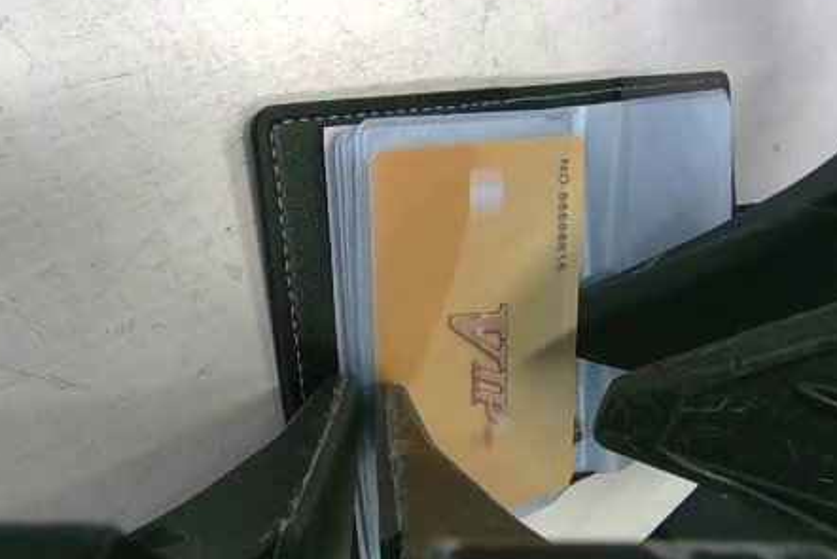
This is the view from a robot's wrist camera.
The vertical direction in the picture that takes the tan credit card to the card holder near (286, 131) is up.
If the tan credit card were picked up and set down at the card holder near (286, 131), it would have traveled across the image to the left.
